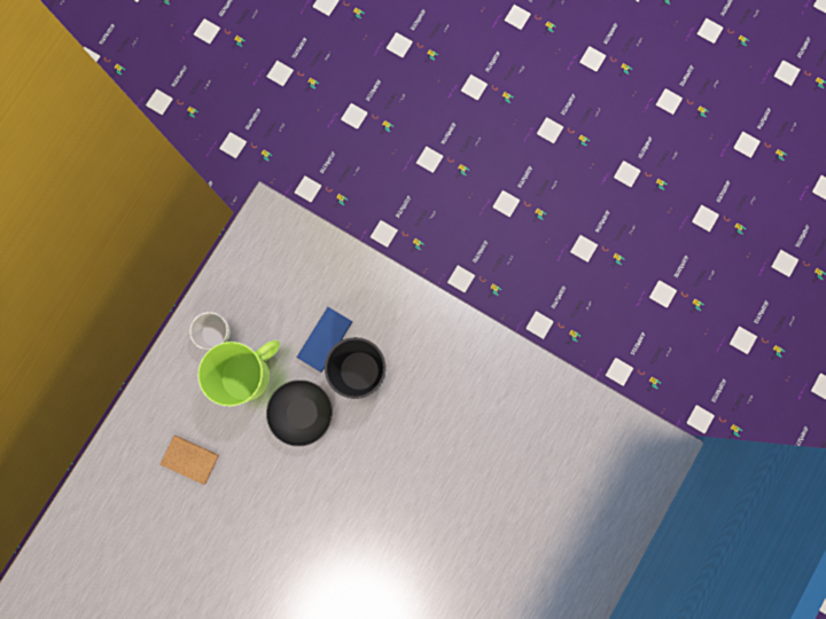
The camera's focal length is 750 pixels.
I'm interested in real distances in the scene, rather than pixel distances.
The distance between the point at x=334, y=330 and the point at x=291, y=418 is 0.149 metres.
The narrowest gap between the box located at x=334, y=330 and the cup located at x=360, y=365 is 0.012 metres.
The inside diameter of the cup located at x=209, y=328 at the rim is 0.053 metres.
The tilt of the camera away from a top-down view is 7 deg.
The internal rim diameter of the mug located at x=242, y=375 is 0.087 metres.
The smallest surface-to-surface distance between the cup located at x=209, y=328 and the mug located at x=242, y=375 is 0.014 metres.
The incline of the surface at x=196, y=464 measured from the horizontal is 0 deg.
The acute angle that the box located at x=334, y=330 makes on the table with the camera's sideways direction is 59 deg.
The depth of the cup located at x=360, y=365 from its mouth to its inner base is 0.087 metres.
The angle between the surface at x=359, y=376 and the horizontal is 0 deg.
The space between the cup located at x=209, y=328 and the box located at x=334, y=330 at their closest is 0.106 metres.
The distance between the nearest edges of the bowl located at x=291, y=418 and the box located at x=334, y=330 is 0.020 metres.
